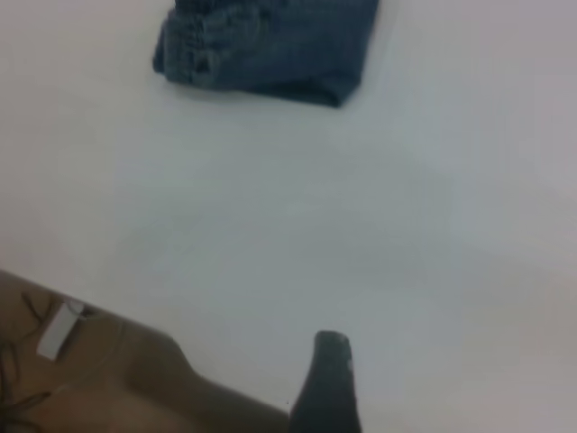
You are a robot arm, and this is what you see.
Q: Which one's nearer, the spot at pixel (505, 378) or the spot at pixel (315, 152)?
A: The nearer one is the spot at pixel (505, 378).
Q: Which one's nearer, the spot at pixel (144, 32) or the spot at pixel (387, 280)?
A: The nearer one is the spot at pixel (387, 280).
Q: Which one's nearer, the spot at pixel (486, 59) or the spot at pixel (43, 41)?
A: The nearer one is the spot at pixel (486, 59).
Q: please estimate depth for the spot at pixel (287, 79)
I need it in millimeters.
A: Looks like 628 mm.
Q: Q: distance between the spot at pixel (144, 32) and the spot at pixel (486, 59), in millimeters?
A: Estimated: 429 mm.
Q: distance the spot at pixel (315, 152) and the spot at pixel (505, 378)
I need it in millimeters.
A: It's about 289 mm.
Q: Could you tell me how far apart the spot at pixel (287, 79) and the spot at pixel (387, 280) really are, in millimeters?
A: Roughly 264 mm.
